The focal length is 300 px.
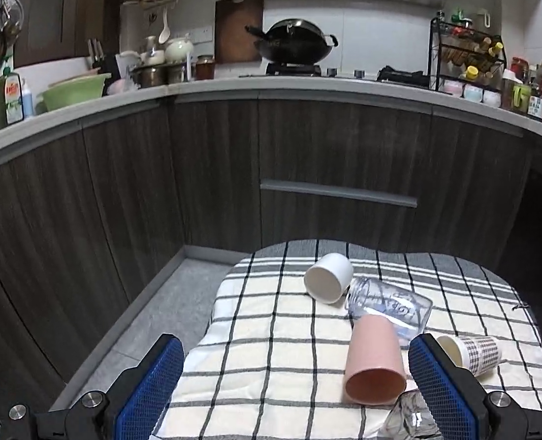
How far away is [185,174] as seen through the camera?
123.2 centimetres

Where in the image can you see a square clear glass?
(408, 427)

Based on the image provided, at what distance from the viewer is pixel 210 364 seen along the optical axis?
1.205 feet

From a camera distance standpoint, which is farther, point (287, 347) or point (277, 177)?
point (277, 177)

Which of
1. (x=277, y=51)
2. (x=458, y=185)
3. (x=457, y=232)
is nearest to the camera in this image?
(x=458, y=185)

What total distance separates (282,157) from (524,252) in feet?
3.098

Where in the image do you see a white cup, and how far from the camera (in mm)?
(329,277), 453 mm

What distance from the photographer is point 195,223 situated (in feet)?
4.363

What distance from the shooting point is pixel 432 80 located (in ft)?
3.721

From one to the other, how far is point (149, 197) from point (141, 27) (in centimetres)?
114.2

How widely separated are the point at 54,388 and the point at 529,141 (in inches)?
68.78

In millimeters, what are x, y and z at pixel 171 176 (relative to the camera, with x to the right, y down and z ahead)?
(-420, -187, 1222)

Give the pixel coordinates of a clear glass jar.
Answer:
(391, 307)

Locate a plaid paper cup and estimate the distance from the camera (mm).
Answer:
[472, 354], 284 mm

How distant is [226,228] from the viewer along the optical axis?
1.296m

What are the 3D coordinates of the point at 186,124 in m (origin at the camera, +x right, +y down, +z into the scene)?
(-0.337, -0.383, 1.129)

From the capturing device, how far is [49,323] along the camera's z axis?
0.648 meters

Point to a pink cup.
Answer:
(373, 363)

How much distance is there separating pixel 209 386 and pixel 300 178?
870mm

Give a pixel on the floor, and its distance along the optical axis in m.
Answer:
[162, 314], 1.117 m

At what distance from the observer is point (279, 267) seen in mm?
572

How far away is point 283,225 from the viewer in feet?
3.969

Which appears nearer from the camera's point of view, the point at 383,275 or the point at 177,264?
the point at 383,275
